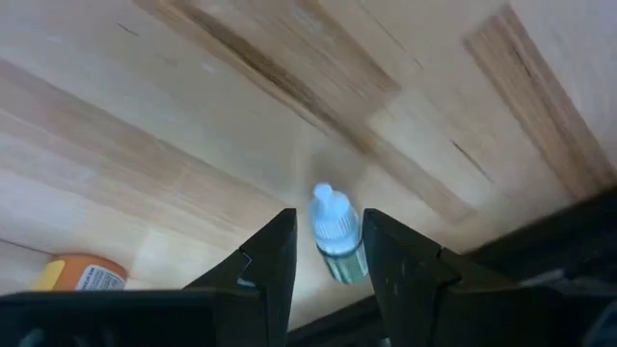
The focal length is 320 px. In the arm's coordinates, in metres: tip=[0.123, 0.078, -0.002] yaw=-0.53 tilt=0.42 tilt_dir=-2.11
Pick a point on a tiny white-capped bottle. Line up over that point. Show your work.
Tiny white-capped bottle: at (335, 236)
Where the gripper would land: (337, 221)
Offset right in the image: about 0.000 m
Offset up in the image: about -0.004 m
Image right, in the arm's axes = (cos(yaw), sin(yaw)) = (cos(-0.53), sin(-0.53)) = (0.863, -0.506)
Image up, in the arm's axes = (-sin(yaw), cos(yaw)) = (0.506, 0.863)
Move = offset right * image right + offset up * image up = 0.000 * (0.863, -0.506) + (-0.004) * (0.506, 0.863) = (-0.002, -0.003) m
Target = tip + move = (0.123, 0.078) + (-0.002, -0.003) = (0.121, 0.075) m
Length of the move = sqrt((-0.002)^2 + (-0.003)^2) = 0.004 m
Already lined up (within 0.02 m)? 0.004 < 0.02, so yes
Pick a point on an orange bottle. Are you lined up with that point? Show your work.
Orange bottle: at (83, 272)
Where the gripper would land: (337, 221)
Offset right in the image: about -0.109 m
Offset up in the image: about -0.036 m
Image right, in the arm's axes = (cos(yaw), sin(yaw)) = (cos(-0.53), sin(-0.53)) = (0.863, -0.506)
Image up, in the arm's axes = (-sin(yaw), cos(yaw)) = (0.506, 0.863)
Move = offset right * image right + offset up * image up = -0.109 * (0.863, -0.506) + (-0.036) * (0.506, 0.863) = (-0.112, 0.024) m
Target = tip + move = (0.123, 0.078) + (-0.112, 0.024) = (0.011, 0.102) m
Length of the move = sqrt((-0.112)^2 + 0.024^2) = 0.115 m
Lined up (within 0.02 m)? 0.115 >= 0.02, so no
